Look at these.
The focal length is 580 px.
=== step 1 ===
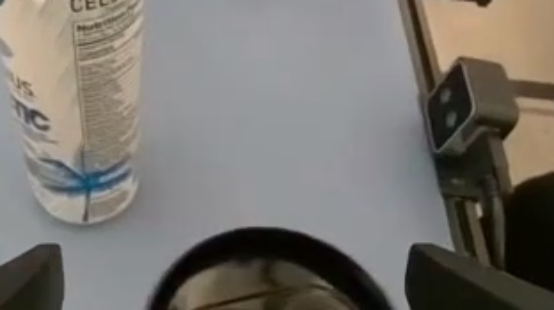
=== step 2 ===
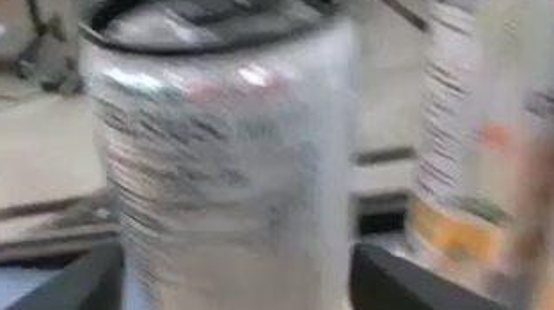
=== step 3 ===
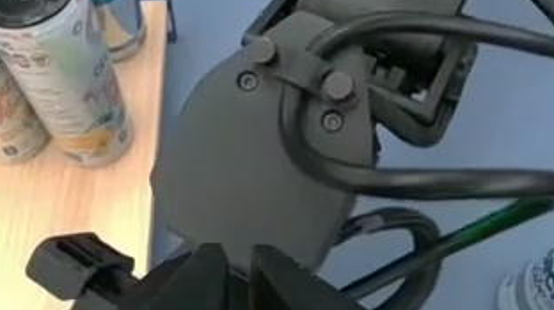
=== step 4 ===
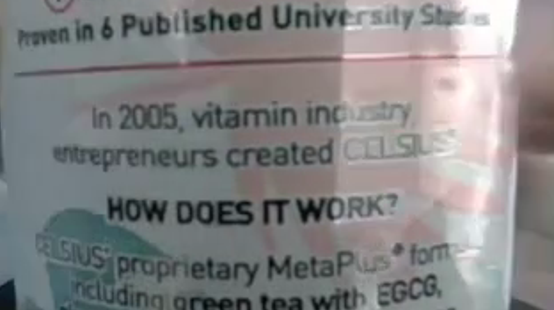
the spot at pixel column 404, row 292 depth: 2.3 inches
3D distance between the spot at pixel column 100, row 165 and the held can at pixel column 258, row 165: 0.6 inches
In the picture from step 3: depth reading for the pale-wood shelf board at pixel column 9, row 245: 14.6 inches
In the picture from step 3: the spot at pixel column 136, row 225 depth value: 15.2 inches
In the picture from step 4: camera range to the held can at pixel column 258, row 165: 2.0 inches
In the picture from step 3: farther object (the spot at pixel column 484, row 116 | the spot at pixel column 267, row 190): The spot at pixel column 484, row 116
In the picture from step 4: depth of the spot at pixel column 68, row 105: 2.1 inches
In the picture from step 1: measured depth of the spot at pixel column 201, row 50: 15.8 inches
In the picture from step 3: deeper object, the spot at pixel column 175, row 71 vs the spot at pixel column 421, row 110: The spot at pixel column 175, row 71
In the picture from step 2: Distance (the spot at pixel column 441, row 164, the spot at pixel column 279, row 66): 5.7 inches
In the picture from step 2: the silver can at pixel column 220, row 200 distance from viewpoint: 4.0 inches
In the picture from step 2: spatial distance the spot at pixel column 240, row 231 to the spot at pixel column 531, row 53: 5.0 inches
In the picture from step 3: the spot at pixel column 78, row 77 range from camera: 12.3 inches
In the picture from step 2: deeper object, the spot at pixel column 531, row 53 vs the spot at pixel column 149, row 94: The spot at pixel column 531, row 53
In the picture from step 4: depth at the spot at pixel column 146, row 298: 2.1 inches
